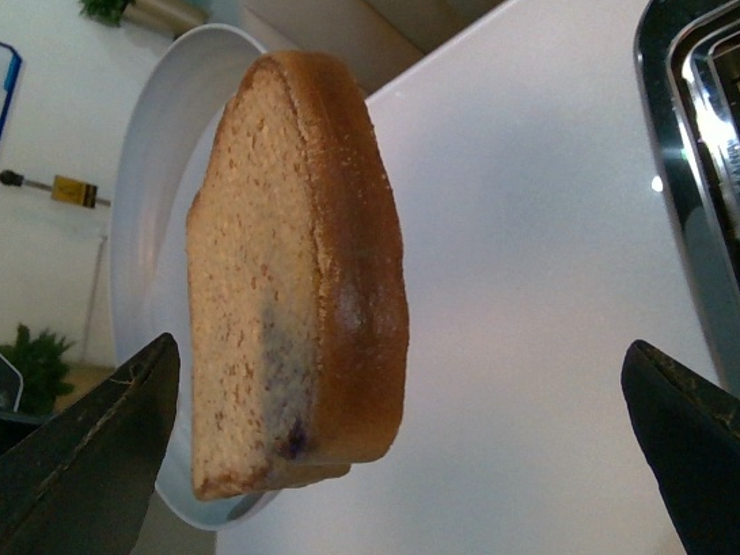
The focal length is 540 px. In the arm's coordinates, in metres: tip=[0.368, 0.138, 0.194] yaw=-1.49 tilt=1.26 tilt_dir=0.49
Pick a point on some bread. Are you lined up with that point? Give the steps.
Bread: pixel (295, 272)
Going straight down, the gripper lands at: (398, 356)
Offset right in the image ≈ -0.013 m
Offset up in the image ≈ 0.017 m
Image right, in the arm's axes = (cos(yaw), sin(yaw)) = (cos(-1.49), sin(-1.49)) = (0.081, -0.997)
Image up, in the arm's axes = (-sin(yaw), cos(yaw)) = (0.997, 0.081)
Move = offset right * image right + offset up * image up = -0.013 * (0.081, -0.997) + 0.017 * (0.997, 0.081) = (0.016, 0.014) m
Goal = tip + move = (0.368, 0.138) + (0.016, 0.014) = (0.384, 0.152) m
Distance to move = sqrt(0.016^2 + 0.014^2) = 0.021 m
Lined up (within 0.02 m)? 0.021 >= 0.02, so no
